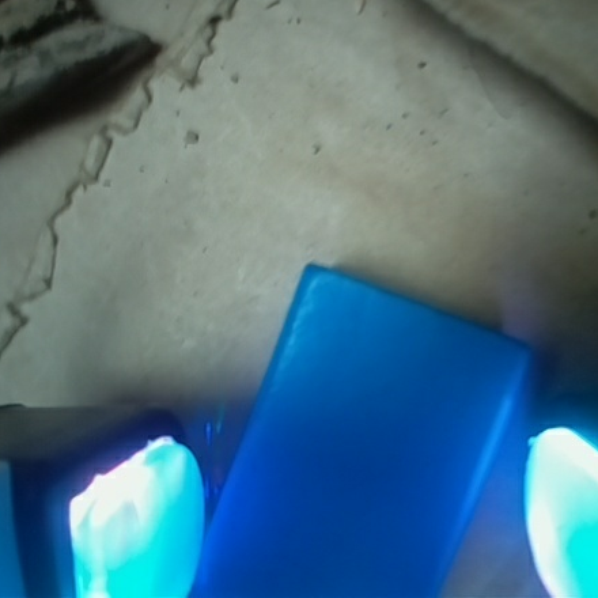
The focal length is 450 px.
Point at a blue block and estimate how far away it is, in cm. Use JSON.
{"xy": [388, 397], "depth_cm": 5.5}
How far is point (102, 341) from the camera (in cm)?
7.5
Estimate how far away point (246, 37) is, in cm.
6.9
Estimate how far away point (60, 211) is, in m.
0.076
